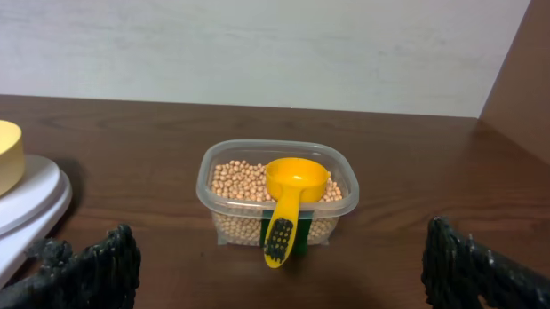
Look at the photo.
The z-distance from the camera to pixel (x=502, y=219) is 36.2 cm.
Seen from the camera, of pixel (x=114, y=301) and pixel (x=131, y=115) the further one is pixel (x=131, y=115).
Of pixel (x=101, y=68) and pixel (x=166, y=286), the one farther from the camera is pixel (x=101, y=68).
